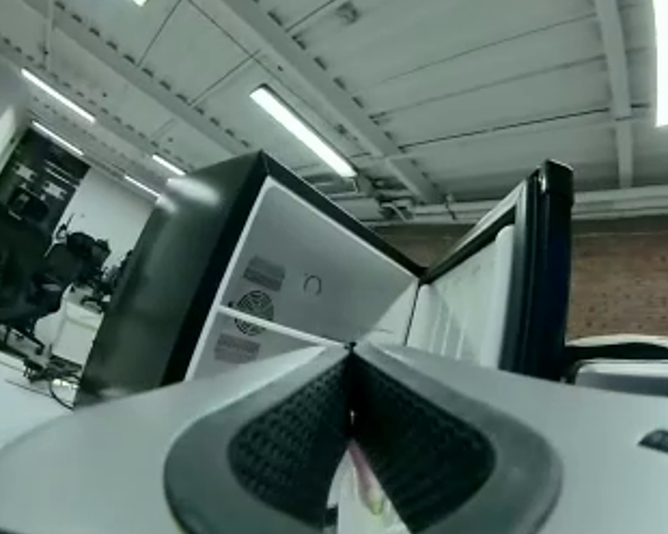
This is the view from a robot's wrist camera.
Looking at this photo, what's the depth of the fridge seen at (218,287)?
Looks like 13.2 in.

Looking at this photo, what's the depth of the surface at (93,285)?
Looks like 186.1 in.

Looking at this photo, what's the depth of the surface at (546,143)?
Looks like 87.1 in.

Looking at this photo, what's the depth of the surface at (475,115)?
Looks like 86.7 in.

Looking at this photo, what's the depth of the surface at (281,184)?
Looks like 14.8 in.

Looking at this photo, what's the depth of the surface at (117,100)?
Looks like 137.1 in.

